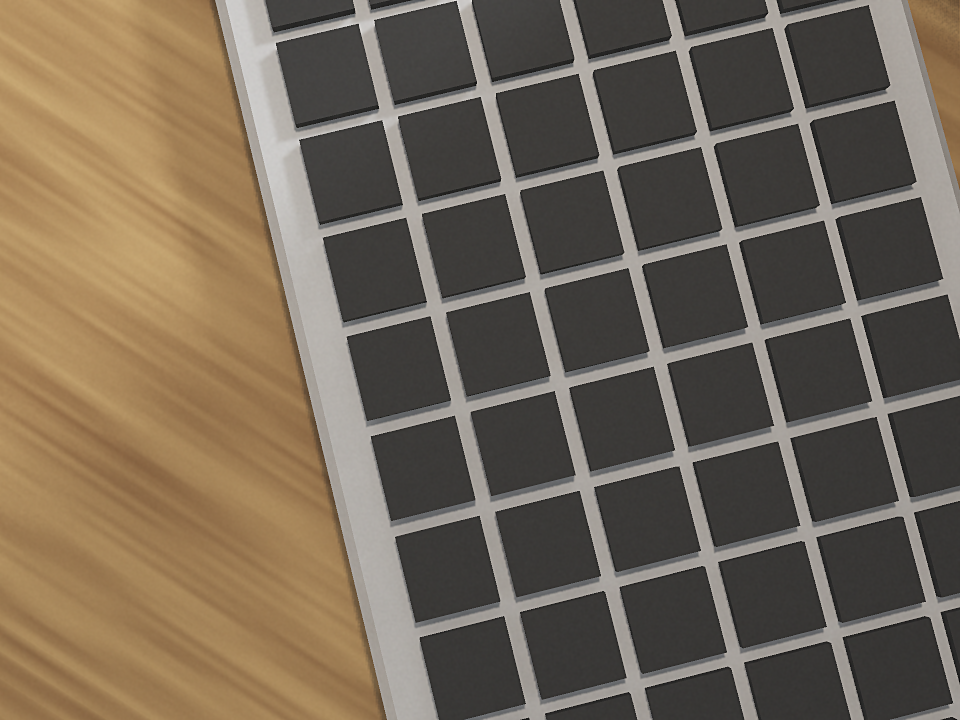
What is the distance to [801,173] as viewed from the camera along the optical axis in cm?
27.1

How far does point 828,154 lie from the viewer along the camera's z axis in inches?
10.67

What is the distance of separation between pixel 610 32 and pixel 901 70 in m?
0.057

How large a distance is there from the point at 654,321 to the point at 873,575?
0.062m

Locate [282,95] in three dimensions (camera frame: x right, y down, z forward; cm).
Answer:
(-3.7, -5.0, 27.2)

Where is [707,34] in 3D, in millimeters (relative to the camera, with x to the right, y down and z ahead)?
(44, -62, 275)

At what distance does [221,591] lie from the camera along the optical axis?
27.9 centimetres

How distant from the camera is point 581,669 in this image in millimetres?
262

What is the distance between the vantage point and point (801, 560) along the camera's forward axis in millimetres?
265

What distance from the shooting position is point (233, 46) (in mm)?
274

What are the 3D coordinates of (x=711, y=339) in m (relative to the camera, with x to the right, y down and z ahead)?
(0.044, -0.004, 0.271)

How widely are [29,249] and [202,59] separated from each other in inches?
2.00

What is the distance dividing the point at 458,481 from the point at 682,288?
0.180 feet

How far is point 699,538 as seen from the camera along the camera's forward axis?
26.8 centimetres

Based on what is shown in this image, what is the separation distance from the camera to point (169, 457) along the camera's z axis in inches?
11.04

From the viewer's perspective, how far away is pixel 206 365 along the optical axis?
282 mm

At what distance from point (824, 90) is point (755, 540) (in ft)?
0.281

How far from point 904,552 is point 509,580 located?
0.073 meters
